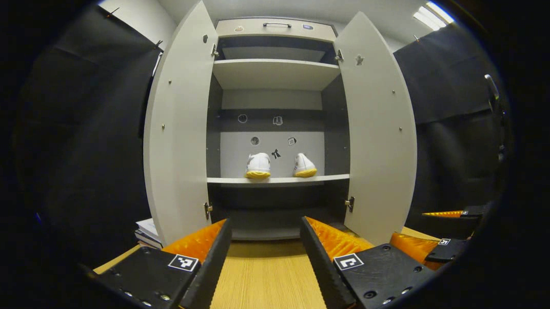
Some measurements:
Input: Let me know the depth of pixel column 137, row 116. (Unit: centimetres)
Output: 66.9
Input: Would pixel column 267, row 252 be farther from the viewpoint than pixel column 338, row 101? (yes/no)
Output: no
Input: Quick one: depth of pixel column 134, row 127? (Unit: centimetres)
Output: 65.3
Input: What is the distance between the camera and pixel column 345, row 170? (Unit: centimetres)
Output: 54.2
Input: What's the distance from my viewpoint to pixel column 329, row 199? (Unit: centimetres)
Output: 64.5
Input: Compute the norm of the vector from pixel column 267, row 252 to pixel column 329, row 199. (Unit: centimetres)
Output: 34.9
Input: Checking: how far is pixel column 198, row 206 from my camera right now? (Unit: centimetres)
Output: 41.5
Input: Length of the straight line joining pixel column 198, row 206 and pixel column 134, row 127? (Unit: centimetres)
Output: 69.8
